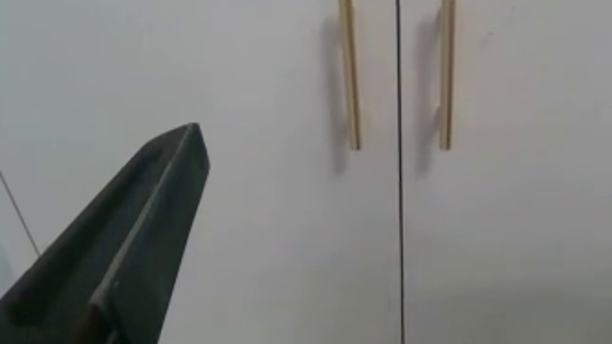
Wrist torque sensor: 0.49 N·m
- Compare the depth of pixel (605, 339) and pixel (154, 50). Which is farther?
- Pixel (605, 339)
- the depth at pixel (240, 165)?
- 620 mm
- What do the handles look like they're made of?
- Gold- or brass-coloured metal
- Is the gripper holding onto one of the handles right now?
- No, the gripper isn't touching either handle.
- Quick one: the shut double cabinet doors at (387, 160) or pixel (413, 279), which is farther out from the camera?
- Pixel (413, 279)
- What's the depth of pixel (253, 50) in this frame?
- 542 mm
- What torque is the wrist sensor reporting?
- The wrist sensor is reporting a torque of 0.49 N·m.
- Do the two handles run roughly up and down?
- Yes, both handles are mounted roughly vertically.
